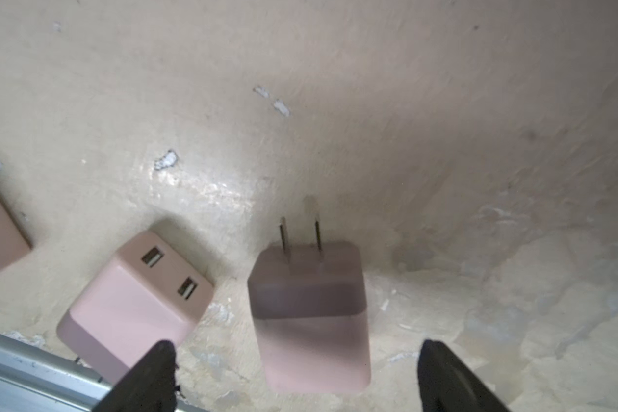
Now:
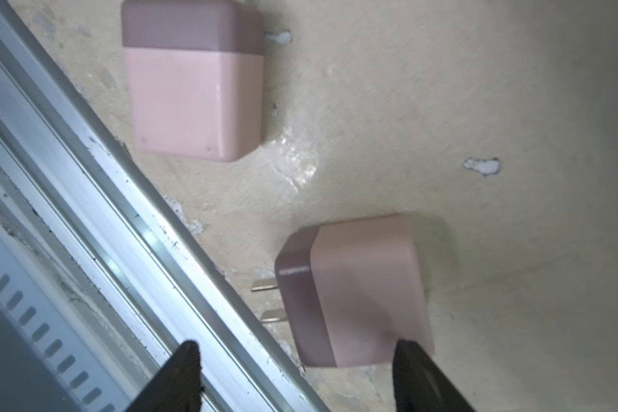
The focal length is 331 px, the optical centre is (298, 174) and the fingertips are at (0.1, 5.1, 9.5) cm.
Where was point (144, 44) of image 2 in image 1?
out of view
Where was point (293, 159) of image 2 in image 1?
[61, 242]
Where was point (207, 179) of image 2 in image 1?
[20, 299]
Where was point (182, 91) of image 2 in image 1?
out of view
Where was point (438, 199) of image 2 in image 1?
[161, 202]
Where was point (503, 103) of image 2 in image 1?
[144, 112]
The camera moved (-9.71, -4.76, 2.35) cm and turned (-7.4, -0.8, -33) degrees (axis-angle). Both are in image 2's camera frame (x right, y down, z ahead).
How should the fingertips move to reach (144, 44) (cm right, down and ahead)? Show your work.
In image 1: out of view, so can't triangulate
Depth by eye ≈ 10.2 cm
Right of the camera ≈ -4.7 cm
Down from the camera ≈ -3.8 cm
Offset = (right, down, depth) - fingertips = (-4.7, -3.8, 10.2) - (0.1, 5.1, 9.5) = (-4.8, -8.9, 0.7) cm
Between the fingers? no
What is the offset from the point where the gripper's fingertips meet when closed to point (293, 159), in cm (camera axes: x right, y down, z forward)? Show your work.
In image 1: (61, 242)
Lens distortion: small
With the camera's turn undone = (61, 242) rotated by (7.4, 0.8, 33) degrees = (79, 63)
Parallax in x = 79 - 293 = -214 px
Pixels from centre = 79 - 298 = -219 px
Depth = (focal length · move right - pixels from centre · move ahead) / parallax = (331 · (-9.71) - (-219) · 2.35) / (-214) = (-3214.01 - (-514.65)) / (-214) = -2699.36 / (-214) = 12.6 cm
Right of the camera = (x - centre x) · depth / focal length = (293 - 298) · 12.6 / 331 = -0.2 cm
Down from the camera = (y - centre y) · depth / focal length = (159 - 174) · 12.6 / 331 = -0.6 cm
Offset = (right, down, depth) - fingertips = (-0.2, -0.6, 12.6) - (0.1, 5.1, 9.5) = (-0.3, -5.7, 3.1) cm
Between the fingers? no
